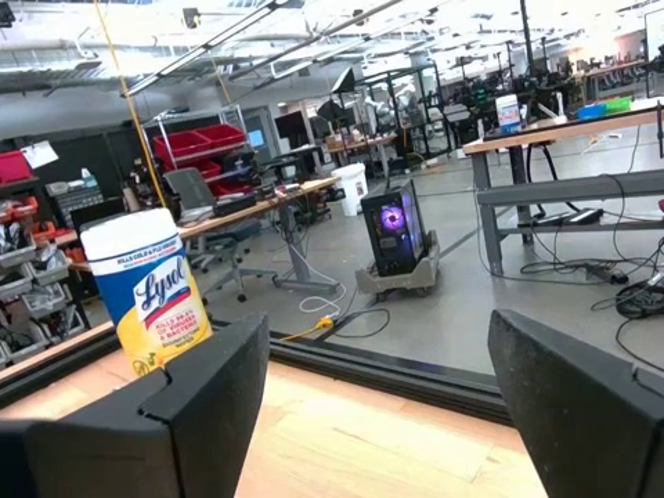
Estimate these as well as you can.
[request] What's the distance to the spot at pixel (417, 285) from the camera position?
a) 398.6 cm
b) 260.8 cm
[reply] b
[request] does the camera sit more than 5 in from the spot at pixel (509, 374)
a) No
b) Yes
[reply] a
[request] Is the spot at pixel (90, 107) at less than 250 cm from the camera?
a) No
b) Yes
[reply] a
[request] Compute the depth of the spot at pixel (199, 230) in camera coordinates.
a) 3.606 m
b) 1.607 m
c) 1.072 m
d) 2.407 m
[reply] d
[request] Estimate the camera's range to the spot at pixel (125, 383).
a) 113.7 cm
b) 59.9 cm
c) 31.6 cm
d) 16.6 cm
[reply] b
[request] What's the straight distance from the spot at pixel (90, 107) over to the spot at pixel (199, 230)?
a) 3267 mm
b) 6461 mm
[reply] a
